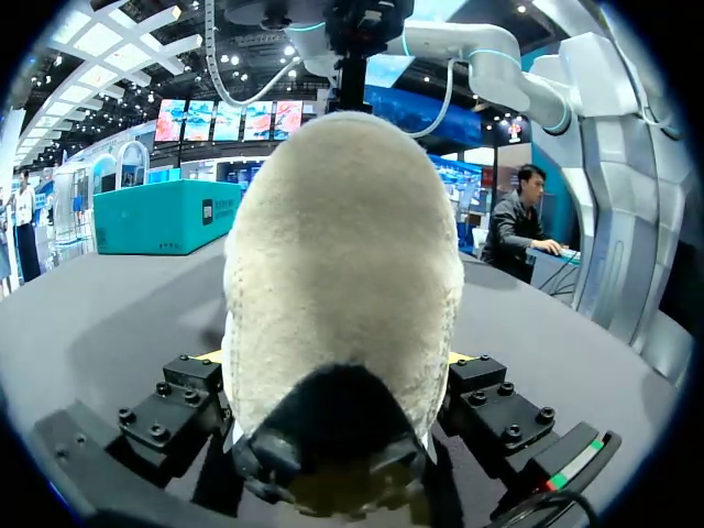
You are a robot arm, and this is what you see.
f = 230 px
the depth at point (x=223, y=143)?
around 14 feet
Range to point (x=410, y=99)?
around 7 feet
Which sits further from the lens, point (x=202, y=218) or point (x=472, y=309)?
point (x=202, y=218)
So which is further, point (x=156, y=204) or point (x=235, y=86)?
point (x=235, y=86)
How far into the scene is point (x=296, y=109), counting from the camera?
around 14 feet
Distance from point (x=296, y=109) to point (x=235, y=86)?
around 5 feet
